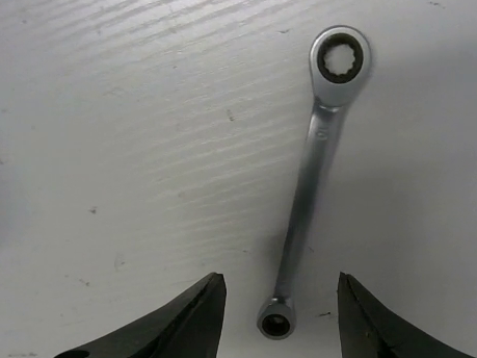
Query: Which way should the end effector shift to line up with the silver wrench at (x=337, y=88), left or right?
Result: right
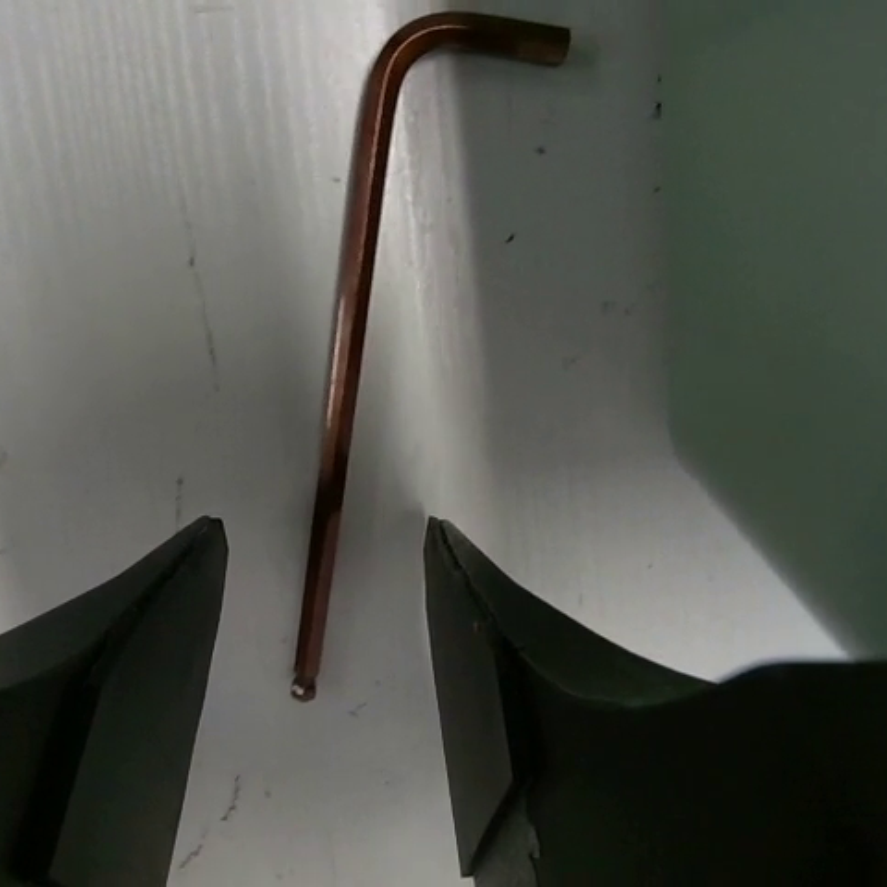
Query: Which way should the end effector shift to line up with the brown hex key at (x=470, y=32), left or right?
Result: right
